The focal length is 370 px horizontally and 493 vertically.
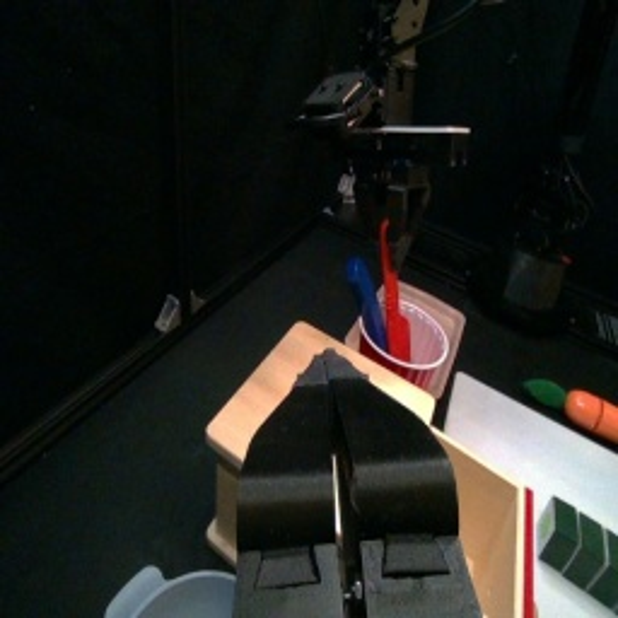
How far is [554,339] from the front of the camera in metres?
0.726

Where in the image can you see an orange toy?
(582, 406)
